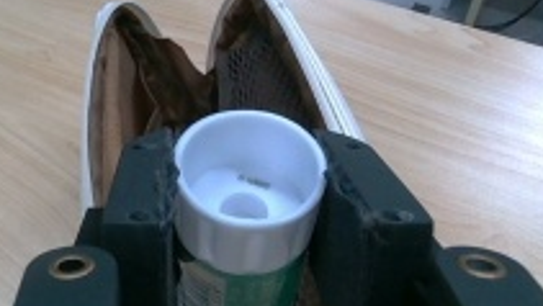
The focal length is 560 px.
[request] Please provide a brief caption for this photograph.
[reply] Gripper holding a container near an open case
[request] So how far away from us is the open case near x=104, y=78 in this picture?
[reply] The depth at the open case near x=104, y=78 is 204 millimeters.
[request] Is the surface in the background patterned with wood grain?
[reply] Yes, the surface displays a wood grain pattern.
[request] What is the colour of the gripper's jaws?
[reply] Black
